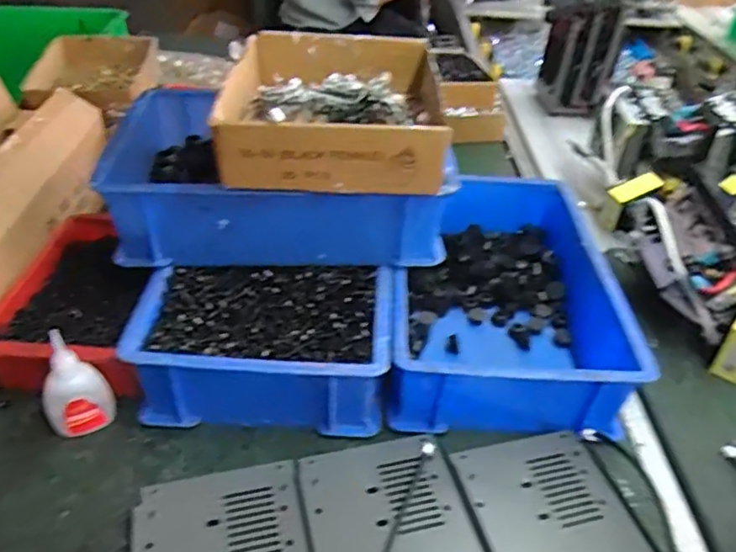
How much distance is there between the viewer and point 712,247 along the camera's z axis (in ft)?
1.78

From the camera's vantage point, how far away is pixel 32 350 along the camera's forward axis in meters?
0.47

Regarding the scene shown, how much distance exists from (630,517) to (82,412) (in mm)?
422

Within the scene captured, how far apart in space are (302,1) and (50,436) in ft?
5.79

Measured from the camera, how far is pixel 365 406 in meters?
0.48

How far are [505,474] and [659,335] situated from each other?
263 millimetres

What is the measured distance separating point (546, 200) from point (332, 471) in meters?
0.42

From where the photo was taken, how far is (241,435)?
0.48 metres

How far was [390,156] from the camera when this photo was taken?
443 mm

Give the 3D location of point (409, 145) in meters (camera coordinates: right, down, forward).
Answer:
(0.031, -0.097, 0.440)

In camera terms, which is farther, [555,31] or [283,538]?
[555,31]

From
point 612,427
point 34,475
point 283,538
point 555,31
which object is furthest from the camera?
point 555,31

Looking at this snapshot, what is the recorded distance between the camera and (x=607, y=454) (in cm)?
47.8

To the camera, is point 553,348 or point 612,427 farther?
point 553,348

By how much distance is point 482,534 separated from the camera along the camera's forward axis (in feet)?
1.36

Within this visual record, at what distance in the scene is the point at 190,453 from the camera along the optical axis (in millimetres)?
467

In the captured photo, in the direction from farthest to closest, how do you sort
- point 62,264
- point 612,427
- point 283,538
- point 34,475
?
point 62,264, point 612,427, point 34,475, point 283,538

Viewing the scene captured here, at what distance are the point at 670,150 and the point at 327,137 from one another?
516mm

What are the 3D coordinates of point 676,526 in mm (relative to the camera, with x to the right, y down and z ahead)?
(232, 188, 445)

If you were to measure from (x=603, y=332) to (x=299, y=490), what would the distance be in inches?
11.68

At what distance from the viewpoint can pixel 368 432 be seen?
1.614 feet

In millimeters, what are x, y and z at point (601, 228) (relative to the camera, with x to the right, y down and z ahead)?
(310, -63, 784)
